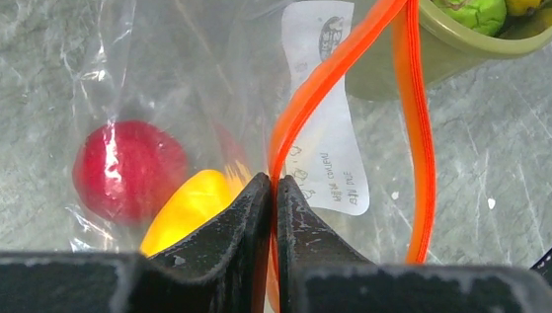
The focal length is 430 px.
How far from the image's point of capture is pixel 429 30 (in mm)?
247

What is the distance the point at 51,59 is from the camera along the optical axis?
34.6cm

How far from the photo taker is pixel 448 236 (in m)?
0.398

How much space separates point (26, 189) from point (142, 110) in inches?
4.06

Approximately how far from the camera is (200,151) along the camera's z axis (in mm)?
356

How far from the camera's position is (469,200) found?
1.351ft

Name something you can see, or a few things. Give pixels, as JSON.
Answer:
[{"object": "clear zip-top bag", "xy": [170, 31]}]

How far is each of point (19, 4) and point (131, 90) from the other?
0.116 metres

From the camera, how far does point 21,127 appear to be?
33.1cm

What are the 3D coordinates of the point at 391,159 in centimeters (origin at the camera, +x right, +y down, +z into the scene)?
(11.0, 0.2, 40.1)

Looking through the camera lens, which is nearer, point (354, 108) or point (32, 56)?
point (32, 56)

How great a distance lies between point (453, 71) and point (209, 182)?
0.190m

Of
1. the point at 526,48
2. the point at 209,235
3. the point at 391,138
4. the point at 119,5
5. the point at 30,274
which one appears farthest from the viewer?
the point at 391,138

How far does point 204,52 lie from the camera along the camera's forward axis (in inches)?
14.82

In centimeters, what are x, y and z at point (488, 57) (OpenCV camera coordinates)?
(13.1, -6.1, 25.4)

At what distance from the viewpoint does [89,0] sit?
14.32 inches

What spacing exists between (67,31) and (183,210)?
197 mm

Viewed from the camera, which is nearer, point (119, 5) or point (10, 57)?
point (10, 57)
